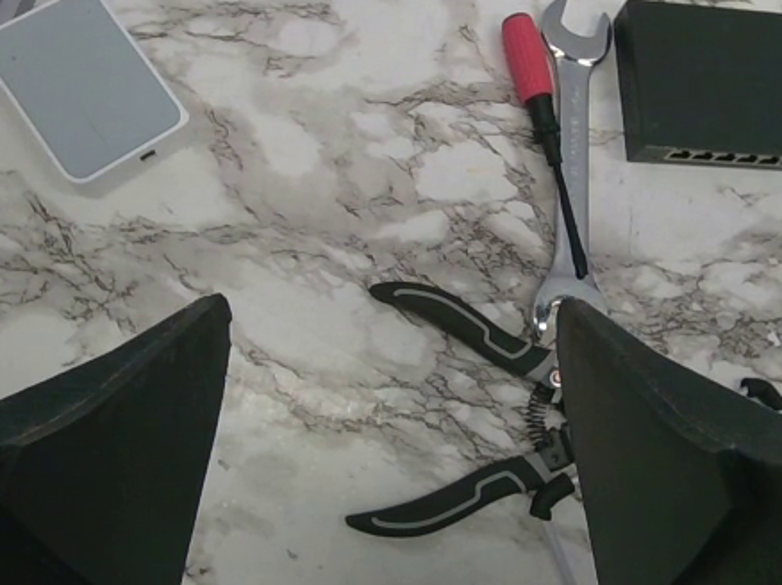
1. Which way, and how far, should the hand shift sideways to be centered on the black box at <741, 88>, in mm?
right by 199 mm
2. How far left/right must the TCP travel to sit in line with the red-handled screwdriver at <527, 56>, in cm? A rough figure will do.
right by 7 cm
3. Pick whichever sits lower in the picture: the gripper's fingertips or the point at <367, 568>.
the point at <367, 568>
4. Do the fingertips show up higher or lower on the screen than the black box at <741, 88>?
lower
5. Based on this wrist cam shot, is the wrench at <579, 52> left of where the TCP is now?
no
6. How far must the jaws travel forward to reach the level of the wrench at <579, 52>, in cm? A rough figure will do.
approximately 28 cm
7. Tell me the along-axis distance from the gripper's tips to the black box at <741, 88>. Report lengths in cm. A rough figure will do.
approximately 25 cm
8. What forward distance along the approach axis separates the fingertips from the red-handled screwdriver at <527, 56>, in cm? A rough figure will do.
approximately 26 cm
